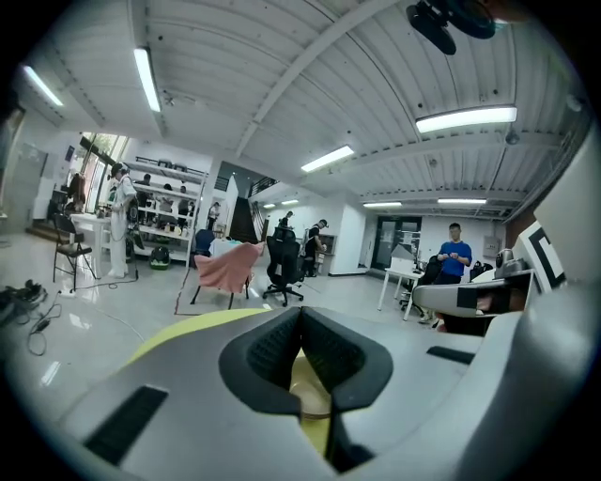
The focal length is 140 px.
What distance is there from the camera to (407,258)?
6.740 ft

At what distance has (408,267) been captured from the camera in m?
2.039

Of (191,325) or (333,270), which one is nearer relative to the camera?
(191,325)

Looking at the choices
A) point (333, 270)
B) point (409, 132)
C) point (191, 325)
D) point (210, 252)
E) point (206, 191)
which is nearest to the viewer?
point (191, 325)

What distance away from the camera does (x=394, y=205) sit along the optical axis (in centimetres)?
368.2

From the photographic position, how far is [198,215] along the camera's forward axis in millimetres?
3009

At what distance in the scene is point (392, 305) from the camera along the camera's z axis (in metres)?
2.462

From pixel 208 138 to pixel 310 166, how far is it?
2550mm

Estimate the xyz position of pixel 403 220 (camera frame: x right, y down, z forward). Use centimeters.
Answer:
(398.4, -68.8, 471.0)

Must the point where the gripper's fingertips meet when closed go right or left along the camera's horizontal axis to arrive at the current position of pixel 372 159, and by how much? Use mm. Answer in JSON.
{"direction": "right", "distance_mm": 1460}

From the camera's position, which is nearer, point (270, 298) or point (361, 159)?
point (270, 298)

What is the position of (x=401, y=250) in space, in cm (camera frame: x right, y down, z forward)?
(176.3, 20.9, 214.0)

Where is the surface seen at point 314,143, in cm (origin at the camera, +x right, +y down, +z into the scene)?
(30.9, -193.6, 257.6)

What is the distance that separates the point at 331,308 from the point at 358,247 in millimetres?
3500

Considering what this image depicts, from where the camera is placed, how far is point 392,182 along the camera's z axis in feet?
11.070

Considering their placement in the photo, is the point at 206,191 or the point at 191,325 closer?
the point at 191,325

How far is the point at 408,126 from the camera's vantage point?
151.2 cm

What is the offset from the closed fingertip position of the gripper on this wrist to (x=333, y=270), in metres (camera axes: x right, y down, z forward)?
(1.120, 0.979, 4.362)

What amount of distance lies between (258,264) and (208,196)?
91.99 inches

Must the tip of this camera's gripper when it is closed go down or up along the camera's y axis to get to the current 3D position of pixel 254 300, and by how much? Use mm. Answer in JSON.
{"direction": "down", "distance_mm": 852}

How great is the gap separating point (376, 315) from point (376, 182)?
3.416 meters

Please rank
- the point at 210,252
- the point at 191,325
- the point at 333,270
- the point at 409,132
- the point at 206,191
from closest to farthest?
the point at 191,325 < the point at 409,132 < the point at 210,252 < the point at 206,191 < the point at 333,270

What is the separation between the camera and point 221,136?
2.602 meters

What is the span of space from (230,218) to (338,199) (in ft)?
13.893

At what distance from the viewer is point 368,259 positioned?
530.0 cm

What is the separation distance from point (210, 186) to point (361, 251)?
548.7cm

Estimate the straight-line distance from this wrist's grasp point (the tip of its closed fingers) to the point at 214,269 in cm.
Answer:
163.7
